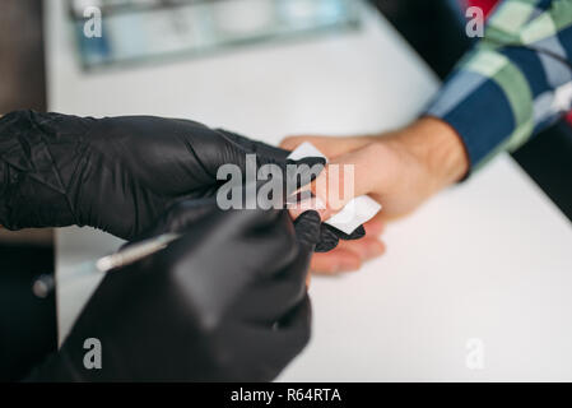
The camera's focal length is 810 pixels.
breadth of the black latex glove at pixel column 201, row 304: 103 mm.
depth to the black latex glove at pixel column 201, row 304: 459 mm.
